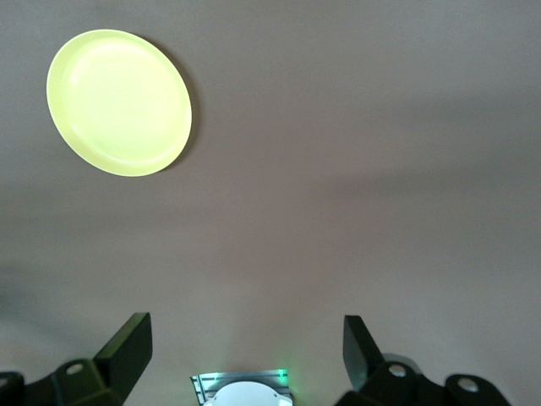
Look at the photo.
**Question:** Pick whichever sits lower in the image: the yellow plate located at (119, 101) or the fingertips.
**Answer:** the fingertips

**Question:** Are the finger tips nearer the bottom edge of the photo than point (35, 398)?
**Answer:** no

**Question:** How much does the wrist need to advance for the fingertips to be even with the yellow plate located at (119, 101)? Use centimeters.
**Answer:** around 29.6 cm

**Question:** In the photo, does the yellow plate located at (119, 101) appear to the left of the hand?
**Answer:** yes

